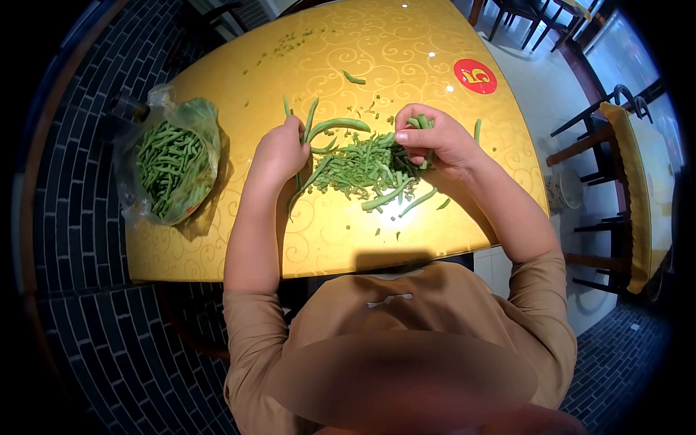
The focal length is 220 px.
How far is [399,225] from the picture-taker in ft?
1.11

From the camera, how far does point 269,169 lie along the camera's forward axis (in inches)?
10.98

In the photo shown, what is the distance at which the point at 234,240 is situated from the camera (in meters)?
0.29

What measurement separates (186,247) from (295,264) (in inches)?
11.15

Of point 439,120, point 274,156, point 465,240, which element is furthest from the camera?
point 465,240

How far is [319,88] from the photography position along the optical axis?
14.76 inches

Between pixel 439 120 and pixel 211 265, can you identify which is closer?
pixel 439 120

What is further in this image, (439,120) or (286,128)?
(286,128)

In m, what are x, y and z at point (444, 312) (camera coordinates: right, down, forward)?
(0.107, 0.103, 0.222)

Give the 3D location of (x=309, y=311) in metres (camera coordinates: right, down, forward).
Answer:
(-0.056, 0.125, 0.289)

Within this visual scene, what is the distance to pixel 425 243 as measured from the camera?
33.4 centimetres

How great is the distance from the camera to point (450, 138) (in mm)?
221

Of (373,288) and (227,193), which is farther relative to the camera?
(227,193)

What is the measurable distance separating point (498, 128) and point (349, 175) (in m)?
0.30

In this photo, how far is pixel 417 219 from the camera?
0.34 metres

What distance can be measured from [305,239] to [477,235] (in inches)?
11.28

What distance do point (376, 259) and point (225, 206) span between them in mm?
310

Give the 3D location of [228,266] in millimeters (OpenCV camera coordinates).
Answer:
(-184, 68, 296)

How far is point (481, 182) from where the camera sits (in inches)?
9.44

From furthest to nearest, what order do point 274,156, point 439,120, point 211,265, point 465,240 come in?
point 211,265 > point 465,240 > point 274,156 > point 439,120

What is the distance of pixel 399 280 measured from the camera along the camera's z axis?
28.4cm

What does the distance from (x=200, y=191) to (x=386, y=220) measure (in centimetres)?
34.7

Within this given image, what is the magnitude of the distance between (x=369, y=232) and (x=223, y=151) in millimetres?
347
